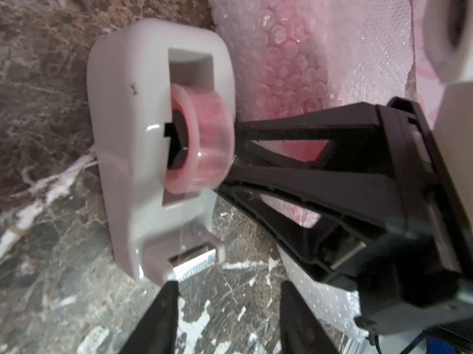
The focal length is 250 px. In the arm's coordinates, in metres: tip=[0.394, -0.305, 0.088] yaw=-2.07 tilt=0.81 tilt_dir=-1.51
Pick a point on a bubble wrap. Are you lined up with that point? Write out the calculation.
Bubble wrap: at (301, 39)
Going straight down, the gripper lands at: (178, 258)
Offset right in the picture: about 0.085 m
Offset up in the picture: about 0.111 m
Picture right, in the arm's axes = (cos(yaw), sin(yaw)) = (cos(-2.07), sin(-2.07)) = (-0.479, -0.878)
Picture up, in the arm's axes = (-sin(yaw), cos(yaw)) = (0.878, -0.479)
Move = offset right * picture right + offset up * picture up = 0.085 * (-0.479, -0.878) + 0.111 * (0.878, -0.479) = (0.057, -0.128) m
Goal = tip + move = (0.394, -0.305) + (0.057, -0.128) = (0.451, -0.433) m
Length of the move = sqrt(0.057^2 + (-0.128)^2) = 0.140 m
Lined up (within 0.02 m)? 0.140 >= 0.02, so no
